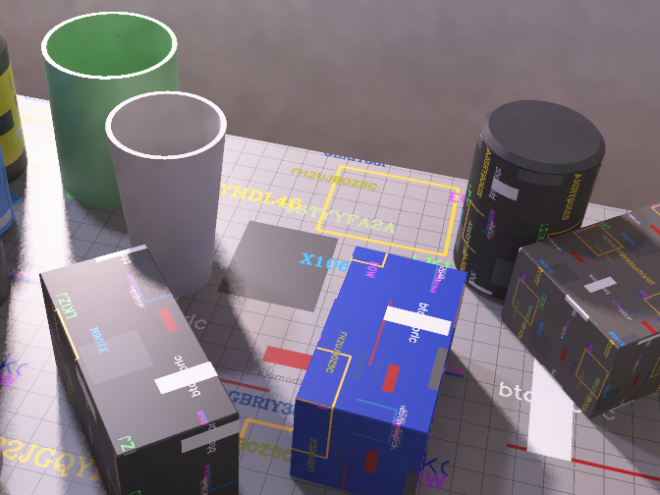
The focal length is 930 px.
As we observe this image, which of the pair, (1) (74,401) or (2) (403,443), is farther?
(1) (74,401)

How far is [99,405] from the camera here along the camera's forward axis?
42.3 centimetres

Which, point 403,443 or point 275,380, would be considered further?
point 275,380

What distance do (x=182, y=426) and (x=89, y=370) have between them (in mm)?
56

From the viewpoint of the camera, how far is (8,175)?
649 millimetres

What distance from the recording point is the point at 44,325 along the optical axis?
555 millimetres

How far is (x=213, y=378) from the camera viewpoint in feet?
1.441

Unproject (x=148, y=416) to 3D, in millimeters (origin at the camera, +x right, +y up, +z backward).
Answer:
(-82, -77, -420)

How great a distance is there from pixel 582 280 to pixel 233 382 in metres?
0.207

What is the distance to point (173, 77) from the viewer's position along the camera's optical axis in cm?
60.8

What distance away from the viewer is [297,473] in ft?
1.594

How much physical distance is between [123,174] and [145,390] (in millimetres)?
141

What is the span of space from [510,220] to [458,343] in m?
0.081

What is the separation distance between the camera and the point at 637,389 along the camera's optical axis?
0.537 m

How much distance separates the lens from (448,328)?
0.489 m

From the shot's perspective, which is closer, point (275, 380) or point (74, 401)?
point (74, 401)

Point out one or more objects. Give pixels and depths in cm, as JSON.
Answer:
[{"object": "box", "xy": [635, 300], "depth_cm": 52.1}, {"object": "mug", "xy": [96, 95], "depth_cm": 58.0}]

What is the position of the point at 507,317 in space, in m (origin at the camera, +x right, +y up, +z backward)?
(0.110, -0.044, -0.580)
